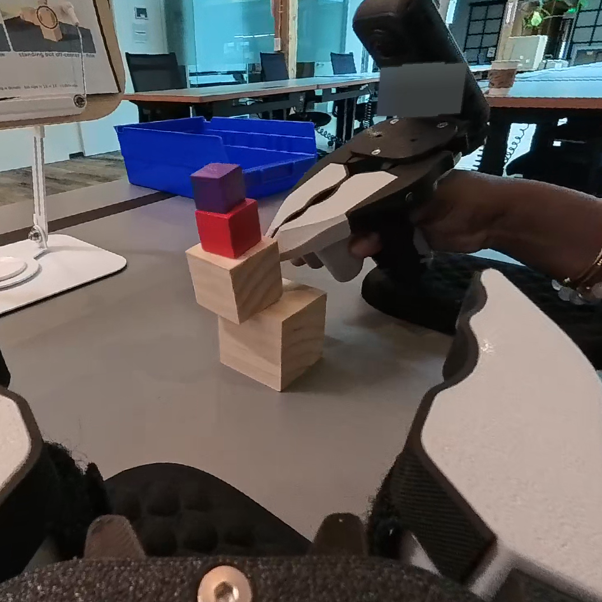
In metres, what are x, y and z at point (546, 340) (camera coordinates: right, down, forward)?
(0.047, 0.008, 0.100)

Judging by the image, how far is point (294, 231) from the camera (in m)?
0.273

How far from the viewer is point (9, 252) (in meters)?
0.456

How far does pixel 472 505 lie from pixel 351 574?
2.2cm

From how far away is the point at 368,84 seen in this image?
3993 mm

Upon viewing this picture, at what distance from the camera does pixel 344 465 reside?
0.235 m

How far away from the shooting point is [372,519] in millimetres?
209

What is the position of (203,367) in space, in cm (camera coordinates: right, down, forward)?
(-6.9, 4.5, 29.9)

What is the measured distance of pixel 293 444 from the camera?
0.803ft

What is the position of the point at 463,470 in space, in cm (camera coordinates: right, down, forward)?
(2.3, 2.5, 7.3)

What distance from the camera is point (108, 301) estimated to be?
0.377m

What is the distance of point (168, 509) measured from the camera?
0.181 meters

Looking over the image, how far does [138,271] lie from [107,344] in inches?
5.36

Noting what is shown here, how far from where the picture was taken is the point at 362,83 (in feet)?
12.438
